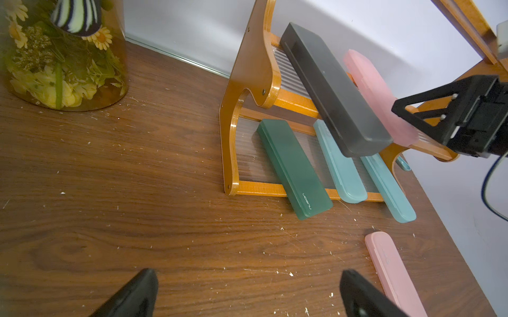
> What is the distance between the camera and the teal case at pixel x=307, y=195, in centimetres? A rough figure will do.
Looks like 30 cm.
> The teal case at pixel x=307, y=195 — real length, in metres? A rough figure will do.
It comes to about 0.19 m.
